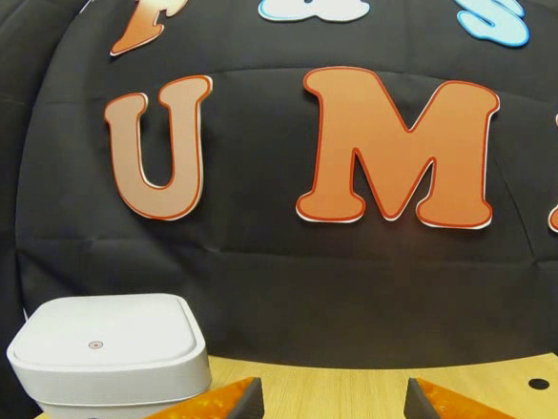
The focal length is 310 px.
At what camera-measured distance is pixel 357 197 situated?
54.8 centimetres

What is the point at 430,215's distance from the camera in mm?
520

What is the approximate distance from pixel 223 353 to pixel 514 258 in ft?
2.418

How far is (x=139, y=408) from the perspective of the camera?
0.218 metres

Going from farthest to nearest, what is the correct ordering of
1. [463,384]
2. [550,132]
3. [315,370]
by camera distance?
[315,370], [463,384], [550,132]

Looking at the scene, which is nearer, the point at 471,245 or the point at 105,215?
the point at 471,245

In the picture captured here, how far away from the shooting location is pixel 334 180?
0.553m

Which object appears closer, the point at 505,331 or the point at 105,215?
the point at 505,331

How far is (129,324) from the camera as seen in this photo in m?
0.308

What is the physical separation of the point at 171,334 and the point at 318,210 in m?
0.367

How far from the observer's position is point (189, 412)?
101 millimetres

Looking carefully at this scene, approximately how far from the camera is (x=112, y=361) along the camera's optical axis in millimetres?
219

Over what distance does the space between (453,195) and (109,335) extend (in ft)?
1.958

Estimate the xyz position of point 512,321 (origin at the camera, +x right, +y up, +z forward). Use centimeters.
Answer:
(53.5, -28.8, 50.8)

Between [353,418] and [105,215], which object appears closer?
[353,418]

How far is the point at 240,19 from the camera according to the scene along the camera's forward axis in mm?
597

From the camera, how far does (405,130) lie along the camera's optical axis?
512 mm

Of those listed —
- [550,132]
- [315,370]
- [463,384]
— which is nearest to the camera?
[550,132]

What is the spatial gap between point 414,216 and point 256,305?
39.4 centimetres

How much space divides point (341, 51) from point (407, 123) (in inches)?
8.75

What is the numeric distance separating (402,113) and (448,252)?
32.3 centimetres

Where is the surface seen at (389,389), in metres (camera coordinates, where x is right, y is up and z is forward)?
(0.232, -0.457, 0.536)

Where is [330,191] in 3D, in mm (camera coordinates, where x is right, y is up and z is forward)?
(94, 39, 557)
